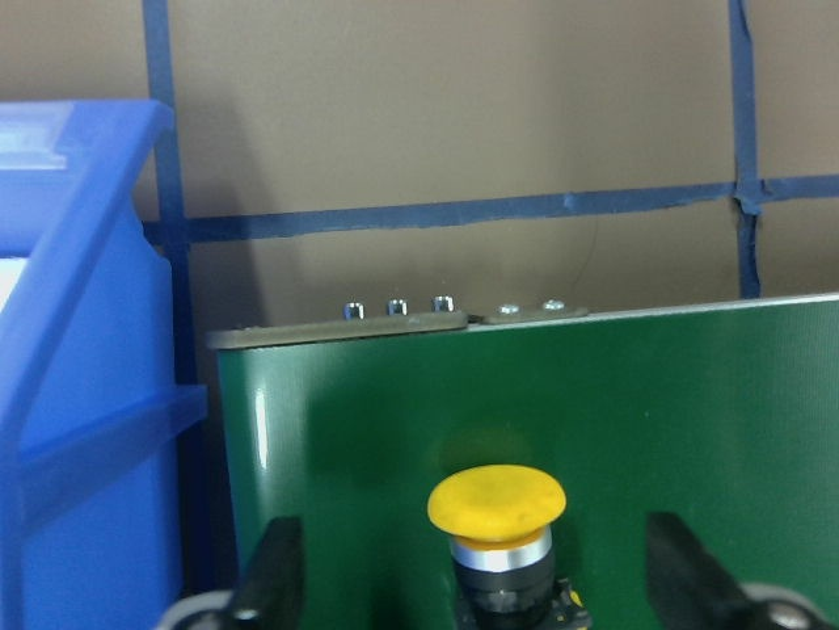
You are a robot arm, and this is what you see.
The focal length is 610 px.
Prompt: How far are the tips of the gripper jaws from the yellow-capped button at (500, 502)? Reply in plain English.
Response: Estimated at 0.020 m.

